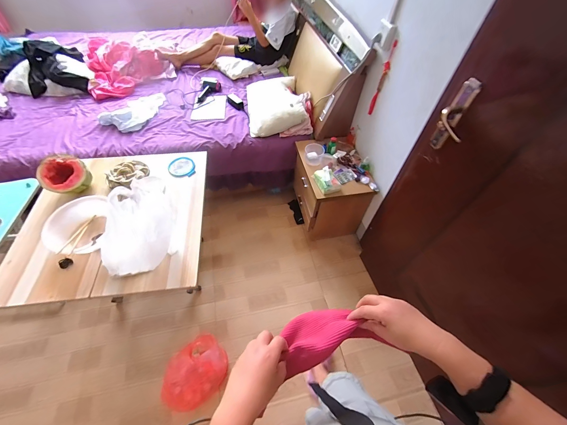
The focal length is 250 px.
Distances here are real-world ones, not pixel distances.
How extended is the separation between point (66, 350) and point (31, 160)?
953mm

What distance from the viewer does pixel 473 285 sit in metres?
1.103

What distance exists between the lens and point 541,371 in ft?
3.291

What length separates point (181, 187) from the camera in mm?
1080

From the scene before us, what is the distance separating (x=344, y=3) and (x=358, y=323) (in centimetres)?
161.2

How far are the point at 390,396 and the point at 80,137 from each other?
2.022 m

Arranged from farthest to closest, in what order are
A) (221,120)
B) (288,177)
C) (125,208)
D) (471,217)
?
1. (288,177)
2. (221,120)
3. (471,217)
4. (125,208)

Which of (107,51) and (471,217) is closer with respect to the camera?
(471,217)

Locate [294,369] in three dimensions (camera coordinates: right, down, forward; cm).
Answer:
(1.8, 26.4, 41.6)

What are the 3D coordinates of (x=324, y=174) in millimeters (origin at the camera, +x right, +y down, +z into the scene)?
(198, -182, 1191)

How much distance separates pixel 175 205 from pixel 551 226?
1290 mm

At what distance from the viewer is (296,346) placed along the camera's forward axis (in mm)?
434

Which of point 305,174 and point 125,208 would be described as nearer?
point 125,208

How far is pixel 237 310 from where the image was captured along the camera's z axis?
130.7 centimetres

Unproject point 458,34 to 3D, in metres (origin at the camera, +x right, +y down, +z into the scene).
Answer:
(0.524, -0.533, 0.741)

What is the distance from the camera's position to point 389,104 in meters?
1.107

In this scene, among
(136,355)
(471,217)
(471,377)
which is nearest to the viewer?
(471,377)

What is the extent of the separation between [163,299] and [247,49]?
5.860 ft

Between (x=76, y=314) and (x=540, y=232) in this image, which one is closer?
(x=540, y=232)

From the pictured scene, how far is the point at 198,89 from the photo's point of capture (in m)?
1.712

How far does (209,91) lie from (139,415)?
1.788m

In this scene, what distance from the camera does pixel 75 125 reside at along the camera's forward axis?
1414mm

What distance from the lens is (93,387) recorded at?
3.672 ft
